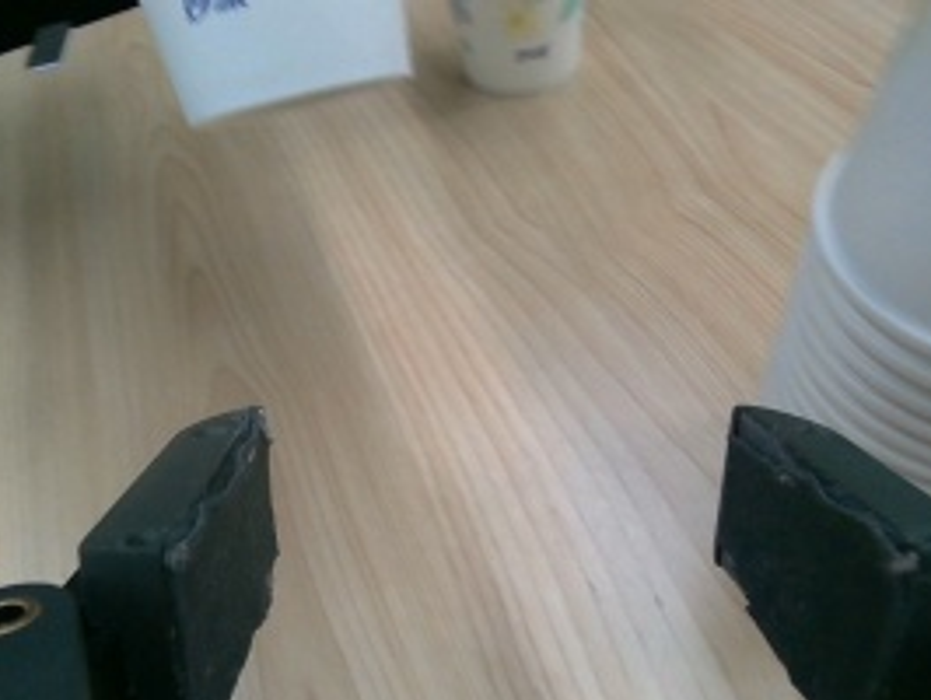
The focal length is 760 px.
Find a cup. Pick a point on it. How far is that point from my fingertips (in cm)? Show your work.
Where the fingertips would meet: at (496, 464), depth ≈ 11.2 cm
Cup: at (526, 43), depth ≈ 32.2 cm
Ahead = object depth − fingertip depth = 32.2 − 11.2 = 21.0 cm
Right of the fingertips ≈ 3.0 cm
Down from the fingertips ≈ -16.6 cm
Total distance = √(ahead² + right² + down²) = √(21.0² + 3.0² + (-16.6)²) = 26.9 cm
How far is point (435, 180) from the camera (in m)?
0.316
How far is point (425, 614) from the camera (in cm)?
20.7
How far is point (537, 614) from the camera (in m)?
0.202
